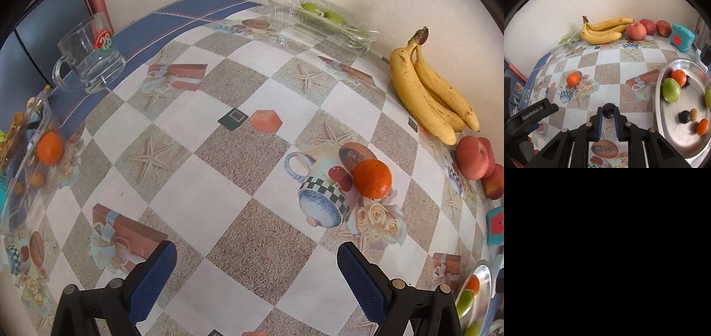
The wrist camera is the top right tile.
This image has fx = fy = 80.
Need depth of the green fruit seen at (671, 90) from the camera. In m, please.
0.098 m
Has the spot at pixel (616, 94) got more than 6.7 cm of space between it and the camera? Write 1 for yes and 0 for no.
1
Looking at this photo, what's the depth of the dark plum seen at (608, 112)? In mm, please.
131 mm
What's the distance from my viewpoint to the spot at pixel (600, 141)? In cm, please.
12.8 cm
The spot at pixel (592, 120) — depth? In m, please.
0.086 m
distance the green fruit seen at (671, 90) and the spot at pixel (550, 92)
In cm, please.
32.9 cm
